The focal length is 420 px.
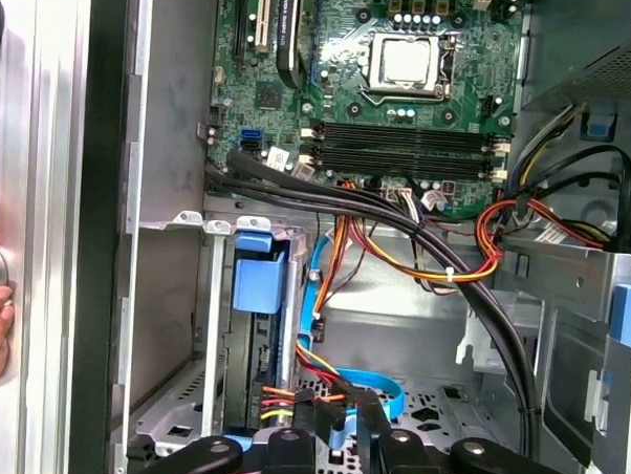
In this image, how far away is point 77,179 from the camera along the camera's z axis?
1.251 feet

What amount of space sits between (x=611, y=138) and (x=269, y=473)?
0.371 m

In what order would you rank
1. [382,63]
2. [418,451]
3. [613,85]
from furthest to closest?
1. [382,63]
2. [613,85]
3. [418,451]

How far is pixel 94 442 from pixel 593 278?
26.0 cm

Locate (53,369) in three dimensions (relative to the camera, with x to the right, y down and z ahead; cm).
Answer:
(-25.1, 12.7, 39.0)

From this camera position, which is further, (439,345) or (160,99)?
(439,345)

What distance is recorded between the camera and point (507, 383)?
0.292m

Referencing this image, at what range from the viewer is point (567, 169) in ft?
1.095

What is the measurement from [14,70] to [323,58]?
0.948 ft

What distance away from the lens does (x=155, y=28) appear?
25.4cm

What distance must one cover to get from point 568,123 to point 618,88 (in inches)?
1.61

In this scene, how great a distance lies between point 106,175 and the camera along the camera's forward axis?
0.195 meters

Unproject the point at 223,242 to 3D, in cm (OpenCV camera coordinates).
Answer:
(-4.7, 0.3, 21.2)

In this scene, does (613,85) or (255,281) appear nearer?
(255,281)

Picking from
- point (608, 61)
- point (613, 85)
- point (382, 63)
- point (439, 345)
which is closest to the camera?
point (608, 61)

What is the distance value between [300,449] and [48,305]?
385mm

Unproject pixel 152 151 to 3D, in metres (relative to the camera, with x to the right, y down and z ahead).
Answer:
(-0.105, -0.055, 0.265)

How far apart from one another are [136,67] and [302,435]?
0.181m

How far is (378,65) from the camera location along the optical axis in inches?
12.97

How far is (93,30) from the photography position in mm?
192

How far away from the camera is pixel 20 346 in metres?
0.391

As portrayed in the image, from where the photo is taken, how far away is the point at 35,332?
15.36 inches

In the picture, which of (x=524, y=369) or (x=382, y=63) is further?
(x=382, y=63)
